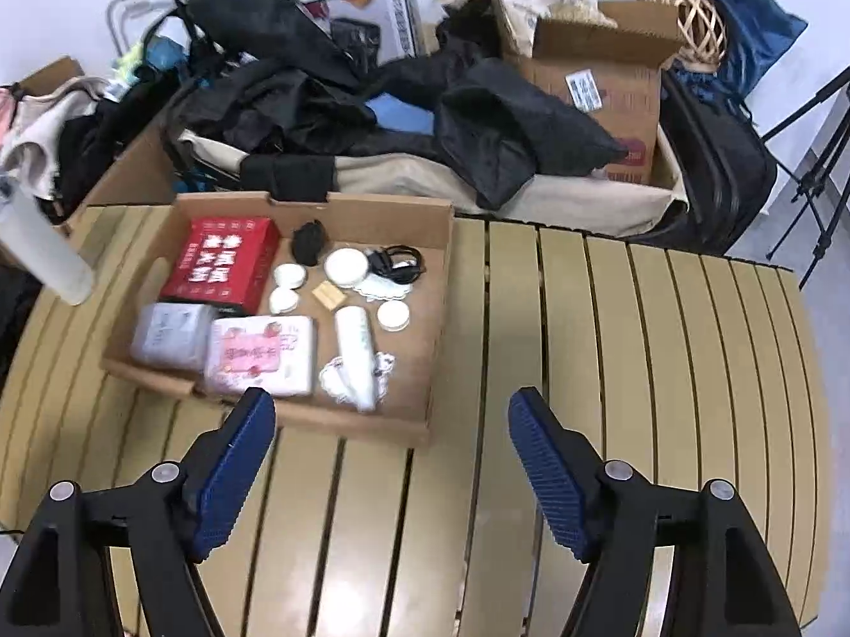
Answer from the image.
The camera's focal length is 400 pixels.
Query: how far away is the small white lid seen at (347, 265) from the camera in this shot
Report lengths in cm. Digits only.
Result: 39.1
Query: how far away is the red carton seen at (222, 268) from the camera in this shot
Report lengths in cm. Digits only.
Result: 38.1
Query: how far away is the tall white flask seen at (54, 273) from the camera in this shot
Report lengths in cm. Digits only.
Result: 36.2
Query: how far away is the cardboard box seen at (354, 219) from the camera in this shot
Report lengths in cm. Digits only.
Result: 39.2
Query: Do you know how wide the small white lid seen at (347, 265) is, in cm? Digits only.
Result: 4.3
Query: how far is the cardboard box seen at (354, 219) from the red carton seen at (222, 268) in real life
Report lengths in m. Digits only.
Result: 0.145
